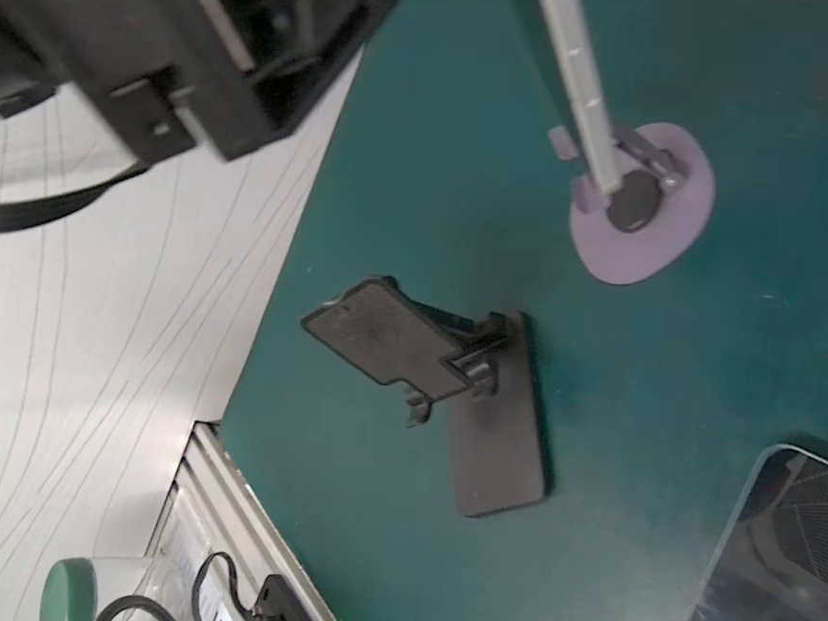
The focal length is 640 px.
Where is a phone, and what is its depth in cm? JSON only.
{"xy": [826, 555], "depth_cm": 26.9}
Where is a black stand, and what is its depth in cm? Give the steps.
Location: (413, 344)
Endpoints: (376, 277), (546, 478)
Apparent size = √((546 - 376)² + (478 - 277)²) = 263 px
True size ≈ 14.8 cm
Distance from the camera = focal length · true size / apparent size = 640 · 14.8 / 263 = 36.0 cm
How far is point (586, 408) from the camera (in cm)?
36.9
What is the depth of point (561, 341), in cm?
38.7
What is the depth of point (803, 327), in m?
0.296
